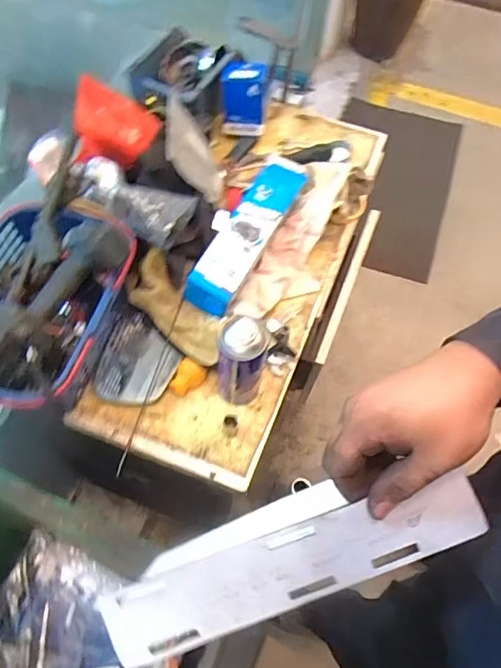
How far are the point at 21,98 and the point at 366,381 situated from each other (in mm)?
1298

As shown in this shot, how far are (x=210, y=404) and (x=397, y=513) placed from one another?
41.3cm

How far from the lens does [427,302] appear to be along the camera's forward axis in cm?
164.1

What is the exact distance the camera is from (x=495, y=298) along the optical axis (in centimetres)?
163.7

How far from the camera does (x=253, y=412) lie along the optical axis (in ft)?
2.368

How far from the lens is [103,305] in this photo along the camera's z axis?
68.3 cm

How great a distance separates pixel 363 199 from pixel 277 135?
9.19 inches

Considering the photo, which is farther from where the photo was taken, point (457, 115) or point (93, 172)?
point (457, 115)

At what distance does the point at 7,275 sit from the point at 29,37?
861 mm

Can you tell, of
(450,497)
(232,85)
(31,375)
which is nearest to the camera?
(450,497)

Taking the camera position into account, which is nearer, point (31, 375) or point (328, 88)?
point (31, 375)

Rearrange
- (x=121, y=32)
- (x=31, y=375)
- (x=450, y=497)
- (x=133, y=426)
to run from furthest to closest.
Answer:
(x=121, y=32), (x=133, y=426), (x=31, y=375), (x=450, y=497)

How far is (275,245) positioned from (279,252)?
0.042 ft

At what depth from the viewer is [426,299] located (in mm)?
1649

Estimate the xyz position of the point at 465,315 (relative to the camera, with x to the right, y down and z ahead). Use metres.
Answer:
(0.687, -0.054, 1.600)

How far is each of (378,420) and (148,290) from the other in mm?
501

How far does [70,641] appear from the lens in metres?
0.742

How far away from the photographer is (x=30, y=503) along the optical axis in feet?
2.116

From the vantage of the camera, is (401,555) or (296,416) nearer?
(401,555)

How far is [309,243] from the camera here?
80.4 cm

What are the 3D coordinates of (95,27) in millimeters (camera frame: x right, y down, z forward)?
(-382, -746, 1242)

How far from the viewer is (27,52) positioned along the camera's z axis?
50.79 inches

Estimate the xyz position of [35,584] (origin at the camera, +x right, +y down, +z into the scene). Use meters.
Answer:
(-0.352, 0.409, 0.736)
